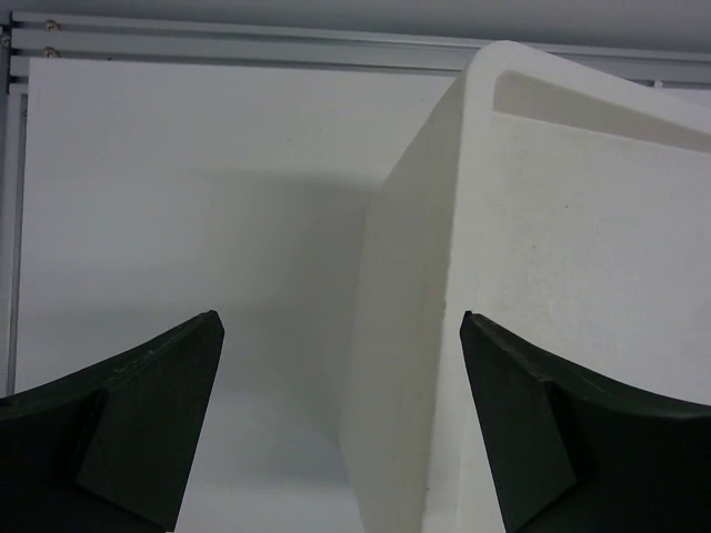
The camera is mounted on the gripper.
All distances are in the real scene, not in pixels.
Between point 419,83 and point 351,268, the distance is 0.22 m.
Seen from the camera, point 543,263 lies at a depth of 0.21 m.
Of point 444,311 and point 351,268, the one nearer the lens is point 444,311.
